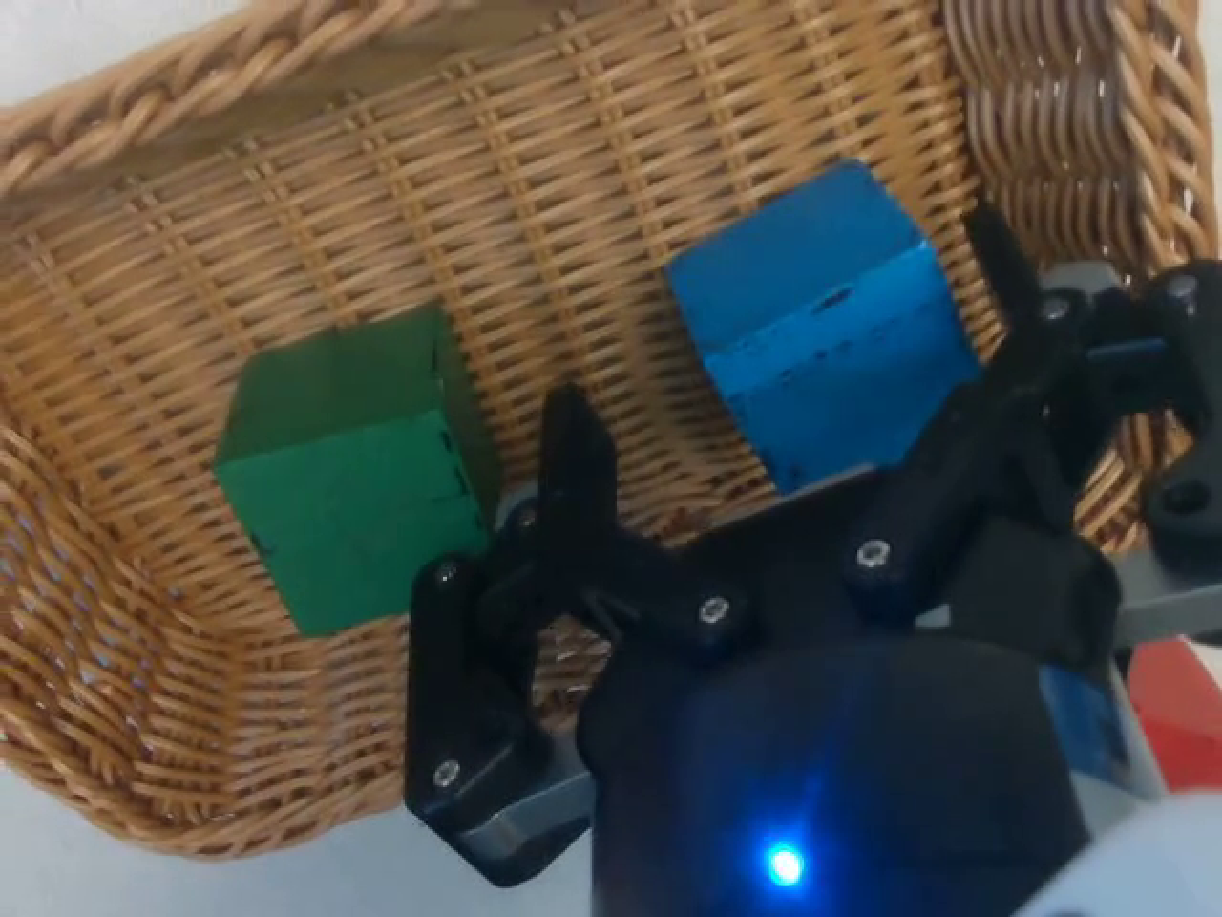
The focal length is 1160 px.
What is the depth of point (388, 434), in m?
0.24
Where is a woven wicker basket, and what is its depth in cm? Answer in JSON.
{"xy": [172, 631], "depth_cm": 32.2}
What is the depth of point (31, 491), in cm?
29.1
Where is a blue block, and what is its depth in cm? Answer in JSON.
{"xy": [821, 335], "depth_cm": 23.7}
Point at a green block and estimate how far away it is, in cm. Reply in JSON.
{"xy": [356, 469], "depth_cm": 24.4}
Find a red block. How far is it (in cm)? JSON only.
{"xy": [1175, 707], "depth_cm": 33.8}
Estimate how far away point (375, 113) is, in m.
0.26
